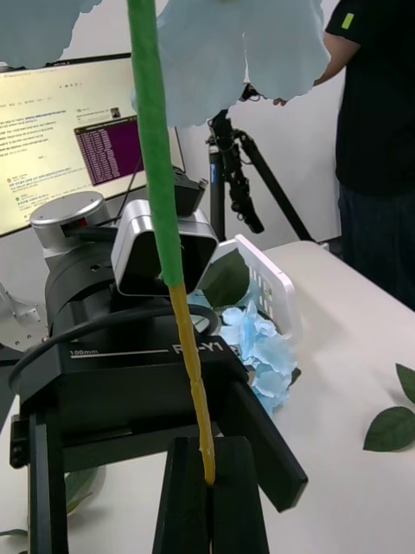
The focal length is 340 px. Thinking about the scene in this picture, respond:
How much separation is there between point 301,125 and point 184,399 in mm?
2221

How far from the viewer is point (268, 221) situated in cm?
229.0

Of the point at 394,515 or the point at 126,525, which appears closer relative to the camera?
the point at 394,515

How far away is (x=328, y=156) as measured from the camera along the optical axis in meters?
2.191

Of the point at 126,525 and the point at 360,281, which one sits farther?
the point at 360,281

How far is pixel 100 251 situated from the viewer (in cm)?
24.8

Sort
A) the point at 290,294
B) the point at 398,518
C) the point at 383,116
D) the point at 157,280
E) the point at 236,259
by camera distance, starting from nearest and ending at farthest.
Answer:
the point at 157,280
the point at 398,518
the point at 290,294
the point at 236,259
the point at 383,116

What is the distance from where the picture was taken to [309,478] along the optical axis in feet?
1.258

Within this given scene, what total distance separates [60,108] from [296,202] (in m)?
1.514

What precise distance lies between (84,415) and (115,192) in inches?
70.98

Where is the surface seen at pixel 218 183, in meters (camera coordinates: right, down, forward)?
(0.047, -0.292, 1.054)

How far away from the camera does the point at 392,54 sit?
0.759 meters

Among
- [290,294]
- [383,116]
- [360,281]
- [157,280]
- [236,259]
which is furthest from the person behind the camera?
[383,116]

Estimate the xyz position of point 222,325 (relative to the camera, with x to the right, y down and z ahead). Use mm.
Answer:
(29, 70, 501)

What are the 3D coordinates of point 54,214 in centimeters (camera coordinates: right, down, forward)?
(-11.9, -5.1, 27.2)

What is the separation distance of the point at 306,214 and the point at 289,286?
77.56 inches

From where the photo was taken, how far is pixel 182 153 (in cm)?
203.8

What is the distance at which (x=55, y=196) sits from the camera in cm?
168.1

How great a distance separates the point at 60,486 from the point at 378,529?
34.6cm

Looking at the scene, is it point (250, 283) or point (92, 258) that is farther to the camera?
point (250, 283)

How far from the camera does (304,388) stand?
1.623ft

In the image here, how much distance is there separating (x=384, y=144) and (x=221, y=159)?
442mm

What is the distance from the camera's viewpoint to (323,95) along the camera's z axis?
79.26 inches
